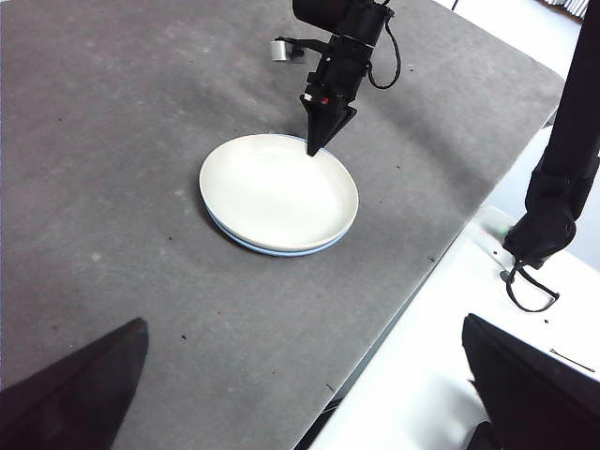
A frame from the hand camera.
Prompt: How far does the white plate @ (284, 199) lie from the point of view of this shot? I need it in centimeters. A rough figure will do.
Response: The white plate @ (284, 199) sits 56 centimeters from the camera.

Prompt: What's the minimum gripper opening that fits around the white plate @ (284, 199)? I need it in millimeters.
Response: The width across the white plate @ (284, 199) works out to 201 millimeters.

